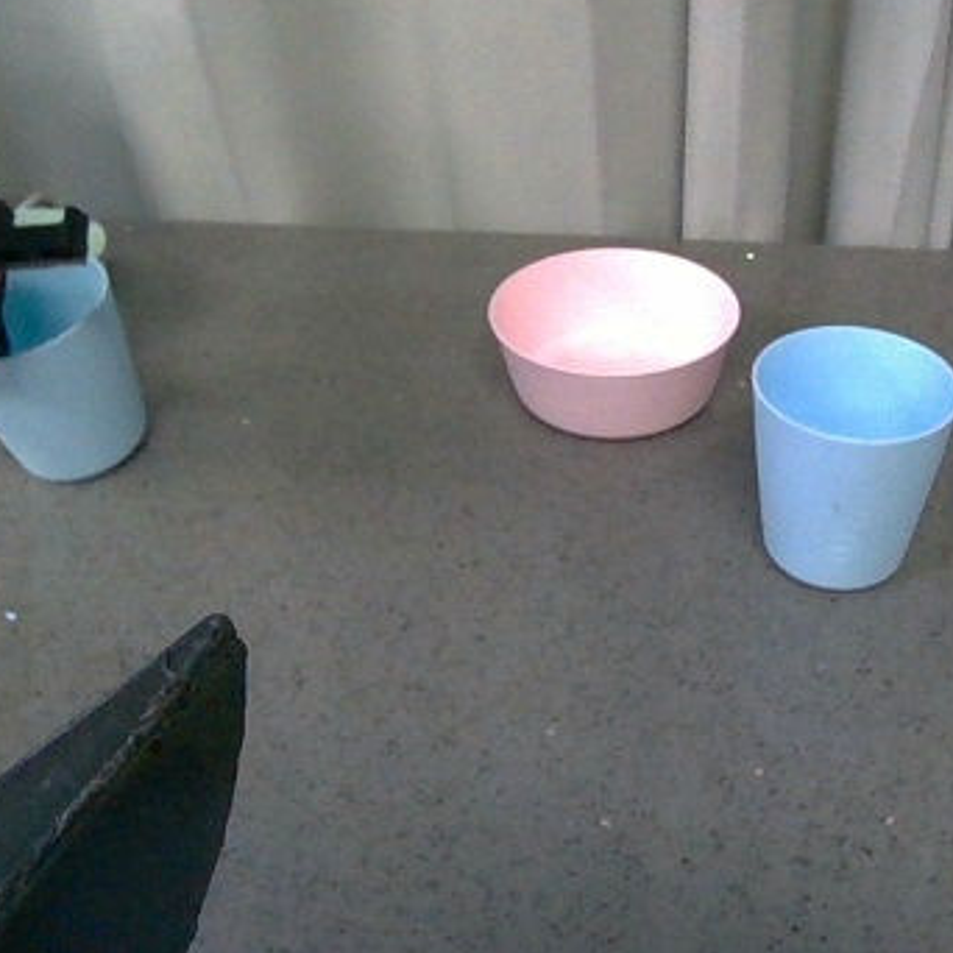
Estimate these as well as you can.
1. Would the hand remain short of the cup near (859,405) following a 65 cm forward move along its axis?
no
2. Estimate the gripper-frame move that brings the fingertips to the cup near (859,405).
9.4 cm to the right, 16.4 cm down and 31.7 cm forward
